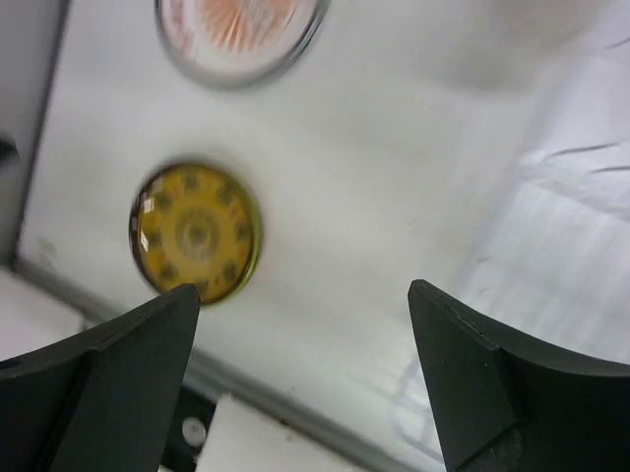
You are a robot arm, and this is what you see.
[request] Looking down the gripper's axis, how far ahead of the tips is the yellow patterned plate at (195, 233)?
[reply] approximately 17.8 centimeters
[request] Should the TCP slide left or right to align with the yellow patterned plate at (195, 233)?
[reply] left
